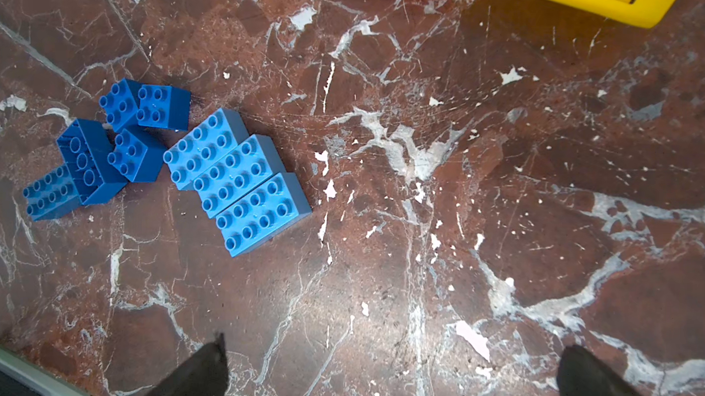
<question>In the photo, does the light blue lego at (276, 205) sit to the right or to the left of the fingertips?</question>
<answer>Left</answer>
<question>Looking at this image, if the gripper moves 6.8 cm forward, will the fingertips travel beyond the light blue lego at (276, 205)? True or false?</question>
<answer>False</answer>
